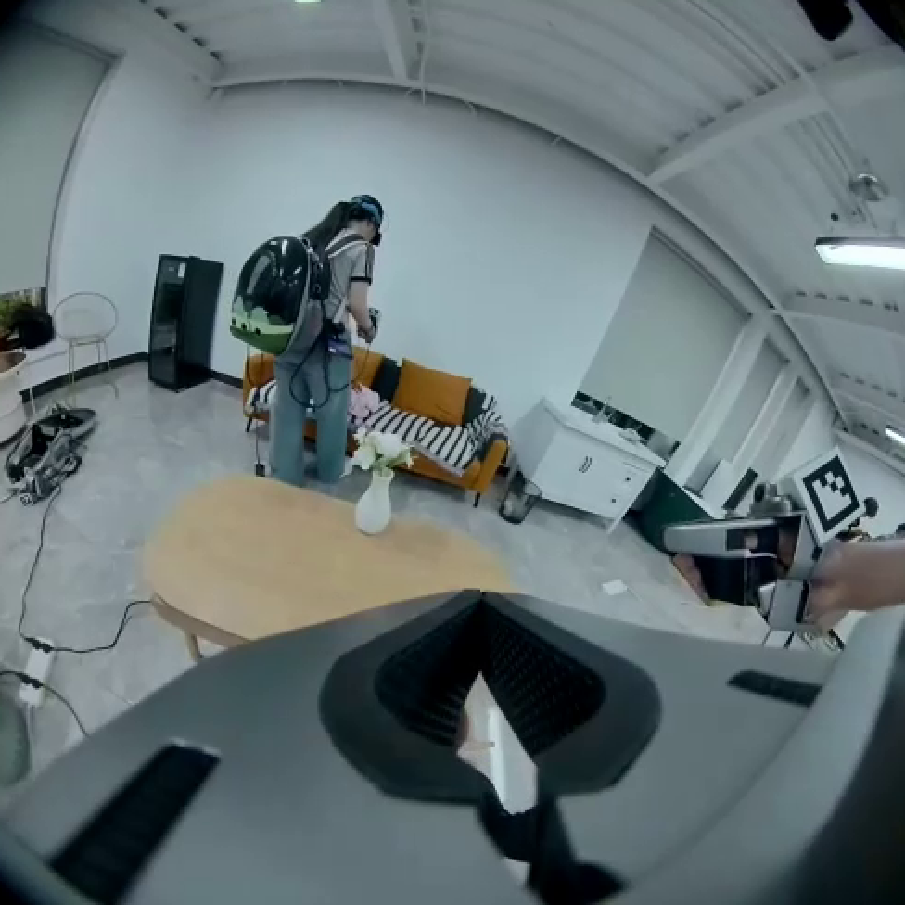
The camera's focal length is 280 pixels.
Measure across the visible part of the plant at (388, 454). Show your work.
Physical size ≈ 14.7 cm
Edges: (356, 449), (411, 459)
Apparent size = √((411 − 356)² + (459 − 449)²) = 56 px
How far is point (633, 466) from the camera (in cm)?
208.1
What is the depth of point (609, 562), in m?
1.964
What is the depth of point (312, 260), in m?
0.814
